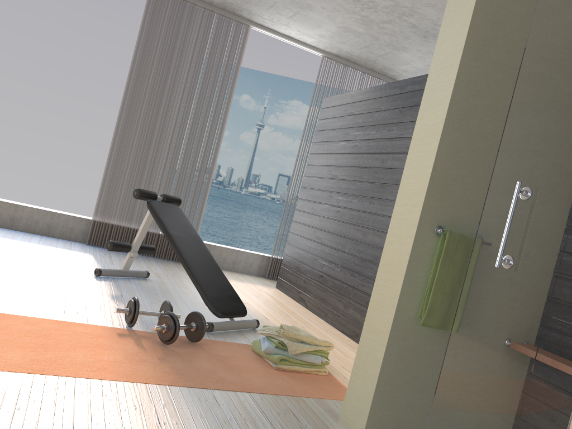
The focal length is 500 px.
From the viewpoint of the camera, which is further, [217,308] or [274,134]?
[274,134]

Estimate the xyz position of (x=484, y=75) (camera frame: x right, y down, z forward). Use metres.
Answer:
(0.87, -0.61, 2.16)

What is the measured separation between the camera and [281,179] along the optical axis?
1374 inches

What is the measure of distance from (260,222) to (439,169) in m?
33.0

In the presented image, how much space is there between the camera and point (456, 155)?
2.16 meters

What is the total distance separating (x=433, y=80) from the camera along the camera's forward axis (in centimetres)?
225

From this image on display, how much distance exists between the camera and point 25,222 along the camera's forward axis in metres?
4.91

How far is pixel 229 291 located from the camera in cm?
348

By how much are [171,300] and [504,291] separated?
8.56 feet

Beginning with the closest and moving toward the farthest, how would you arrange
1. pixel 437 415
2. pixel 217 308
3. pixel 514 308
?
1. pixel 514 308
2. pixel 437 415
3. pixel 217 308

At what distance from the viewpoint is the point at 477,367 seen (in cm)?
170

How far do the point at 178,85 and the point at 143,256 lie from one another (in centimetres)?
186

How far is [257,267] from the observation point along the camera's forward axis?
233 inches

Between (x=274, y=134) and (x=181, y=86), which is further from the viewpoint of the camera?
(x=274, y=134)

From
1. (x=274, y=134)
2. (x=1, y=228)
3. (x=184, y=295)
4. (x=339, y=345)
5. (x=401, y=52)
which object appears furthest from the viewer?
(x=274, y=134)

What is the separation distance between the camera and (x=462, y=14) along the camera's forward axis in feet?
7.10

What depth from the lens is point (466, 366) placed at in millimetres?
1748

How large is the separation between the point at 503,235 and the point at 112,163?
431 cm

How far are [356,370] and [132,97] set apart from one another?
155 inches

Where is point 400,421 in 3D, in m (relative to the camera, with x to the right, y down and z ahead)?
(0.51, 0.92, 2.20)

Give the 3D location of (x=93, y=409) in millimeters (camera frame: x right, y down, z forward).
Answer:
(-701, 711, 1803)

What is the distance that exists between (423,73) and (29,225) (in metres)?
4.54

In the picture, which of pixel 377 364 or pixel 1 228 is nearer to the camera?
pixel 377 364
